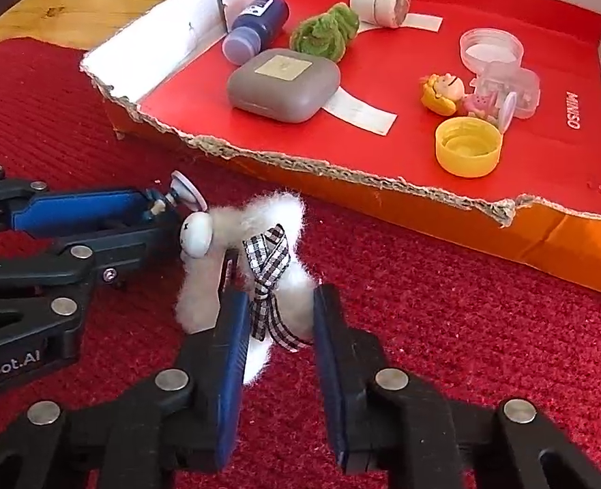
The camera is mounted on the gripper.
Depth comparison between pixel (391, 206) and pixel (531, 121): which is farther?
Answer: Between pixel (391, 206) and pixel (531, 121), the greater distance from the camera belongs to pixel (531, 121).
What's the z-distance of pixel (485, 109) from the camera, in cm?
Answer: Pixel (485, 109) appears at a camera distance of 18.1cm.
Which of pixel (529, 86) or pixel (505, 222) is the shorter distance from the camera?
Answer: Between pixel (529, 86) and pixel (505, 222), the one that comes first in depth is pixel (505, 222).
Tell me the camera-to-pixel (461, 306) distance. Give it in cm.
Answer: In this image, the depth of pixel (461, 306) is roughly 14.8cm.
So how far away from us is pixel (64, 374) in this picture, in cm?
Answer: The distance from the camera to pixel (64, 374) is 14.5cm.
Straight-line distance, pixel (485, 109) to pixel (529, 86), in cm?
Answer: As the crow flies, pixel (485, 109) to pixel (529, 86) is 3.6cm.
